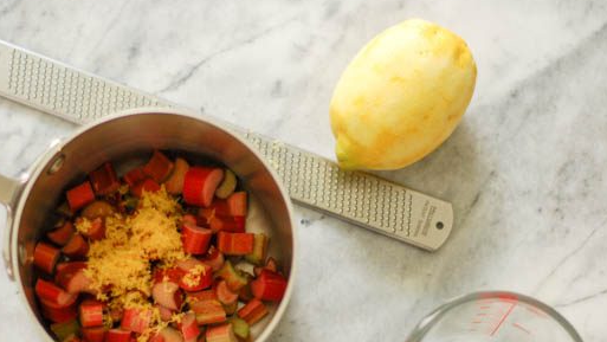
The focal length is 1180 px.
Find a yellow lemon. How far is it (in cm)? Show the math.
Pixel: (401, 96)
Edges: (340, 165), (456, 34)
Size in pixels = √((456 - 340)² + (165 - 34)²) = 175 px
True size ≈ 9.9 cm
Distance from the camera = focal length × true size / size in pixels = 1180 × 9.9 / 175 = 66.8 cm
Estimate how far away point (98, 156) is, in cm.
69.0
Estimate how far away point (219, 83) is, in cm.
73.0
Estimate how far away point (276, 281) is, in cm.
68.1
